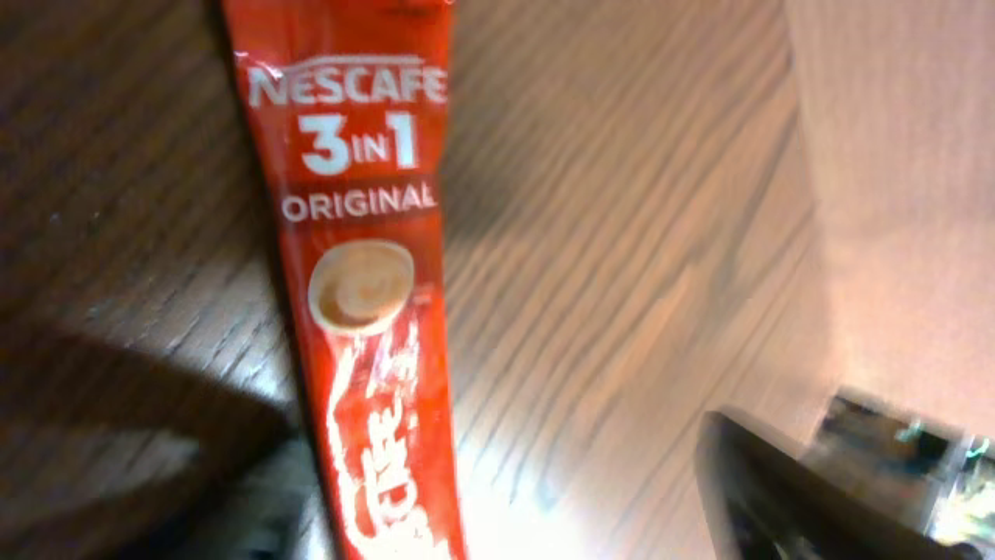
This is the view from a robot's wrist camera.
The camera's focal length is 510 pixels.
Tell the distance of the fingers tips to the red snack bar wrapper seen at x=339, y=59. 2.9 inches, roughly.
